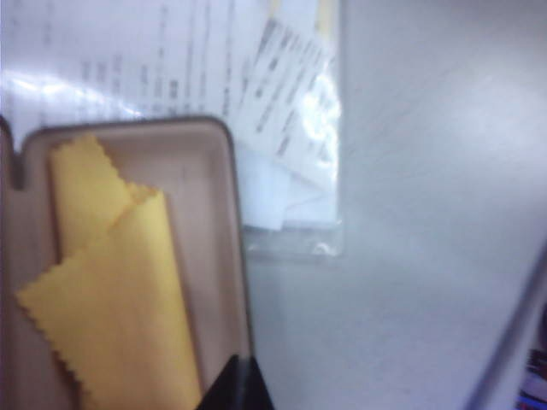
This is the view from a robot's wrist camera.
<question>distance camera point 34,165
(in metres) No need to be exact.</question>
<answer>0.12 metres</answer>
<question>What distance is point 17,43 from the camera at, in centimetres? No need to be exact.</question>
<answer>13 centimetres</answer>
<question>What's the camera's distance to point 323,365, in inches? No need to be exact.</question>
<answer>5 inches</answer>
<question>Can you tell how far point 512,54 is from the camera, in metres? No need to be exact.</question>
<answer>0.17 metres</answer>
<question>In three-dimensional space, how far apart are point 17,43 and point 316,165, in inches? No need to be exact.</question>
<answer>4 inches</answer>
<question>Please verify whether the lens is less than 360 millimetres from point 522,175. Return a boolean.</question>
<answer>true</answer>
